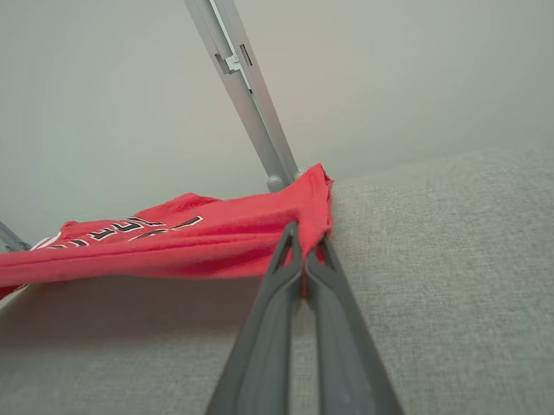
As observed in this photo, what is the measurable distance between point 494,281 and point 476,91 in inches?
16.91

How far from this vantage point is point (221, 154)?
0.64 m

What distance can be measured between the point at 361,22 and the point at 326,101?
0.13 metres

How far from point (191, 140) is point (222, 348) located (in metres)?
0.54

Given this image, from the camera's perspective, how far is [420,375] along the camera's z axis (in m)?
0.12

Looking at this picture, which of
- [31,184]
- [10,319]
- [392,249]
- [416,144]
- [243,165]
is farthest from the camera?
[31,184]

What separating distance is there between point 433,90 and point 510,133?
163mm

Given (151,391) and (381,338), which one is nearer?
(381,338)

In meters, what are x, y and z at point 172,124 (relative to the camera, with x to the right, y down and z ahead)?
(-0.222, -0.178, 0.621)

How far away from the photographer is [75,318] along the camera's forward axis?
0.26 m

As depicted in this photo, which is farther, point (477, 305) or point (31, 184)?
point (31, 184)

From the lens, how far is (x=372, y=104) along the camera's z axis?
493 millimetres

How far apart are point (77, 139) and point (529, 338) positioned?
86.9 centimetres

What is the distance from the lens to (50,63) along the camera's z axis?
596mm

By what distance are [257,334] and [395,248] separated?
0.498ft

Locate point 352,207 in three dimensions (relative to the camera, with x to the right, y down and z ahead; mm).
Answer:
(67, 0, 244)

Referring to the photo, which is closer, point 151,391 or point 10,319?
point 151,391

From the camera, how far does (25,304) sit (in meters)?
0.33

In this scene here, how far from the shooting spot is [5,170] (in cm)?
84.0

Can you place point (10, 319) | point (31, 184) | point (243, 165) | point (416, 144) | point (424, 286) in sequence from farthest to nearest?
point (31, 184) > point (243, 165) > point (416, 144) > point (10, 319) > point (424, 286)

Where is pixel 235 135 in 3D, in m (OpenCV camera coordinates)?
(-0.086, -0.152, 0.605)

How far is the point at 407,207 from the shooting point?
218mm

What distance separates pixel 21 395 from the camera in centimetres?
21.0
